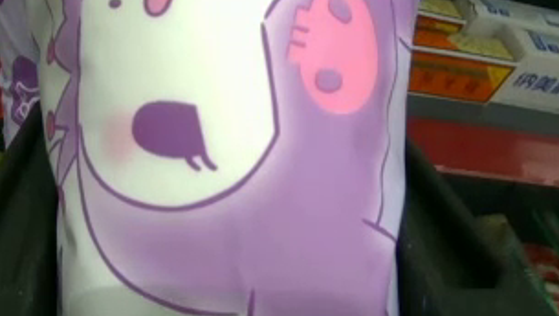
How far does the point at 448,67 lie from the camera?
487 mm

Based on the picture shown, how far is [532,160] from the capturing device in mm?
534

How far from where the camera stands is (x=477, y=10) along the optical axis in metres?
0.526

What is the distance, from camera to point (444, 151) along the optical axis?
0.502 m

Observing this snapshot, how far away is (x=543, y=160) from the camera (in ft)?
1.765

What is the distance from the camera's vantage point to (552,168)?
54.5 cm
